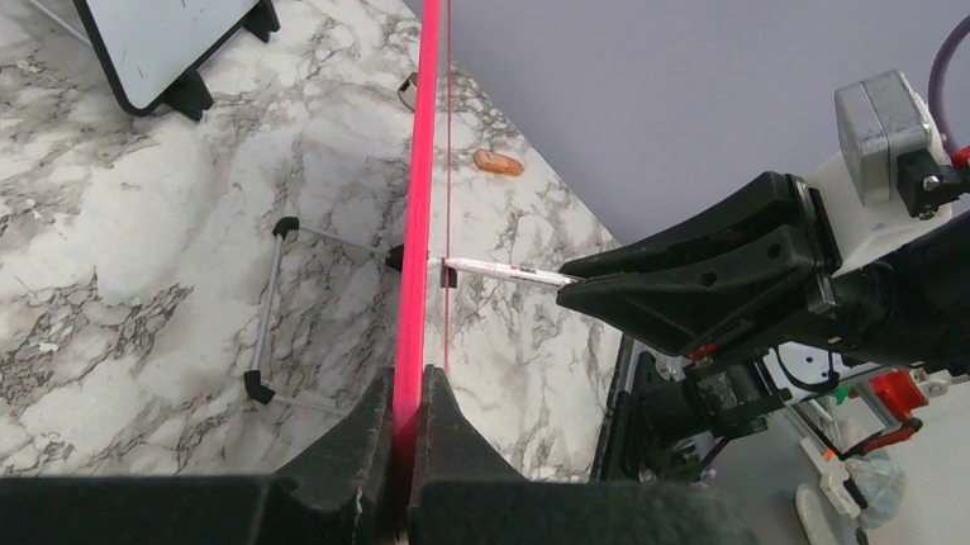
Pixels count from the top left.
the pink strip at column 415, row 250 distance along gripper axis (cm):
1.5
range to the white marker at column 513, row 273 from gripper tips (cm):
18.5
